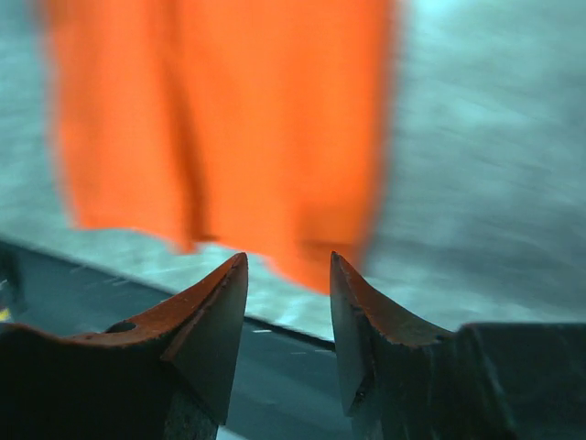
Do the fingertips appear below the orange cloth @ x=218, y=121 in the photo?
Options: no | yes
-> yes
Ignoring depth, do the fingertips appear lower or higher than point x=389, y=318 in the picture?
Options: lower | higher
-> higher
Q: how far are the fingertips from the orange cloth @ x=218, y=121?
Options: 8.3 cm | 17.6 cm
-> 8.3 cm
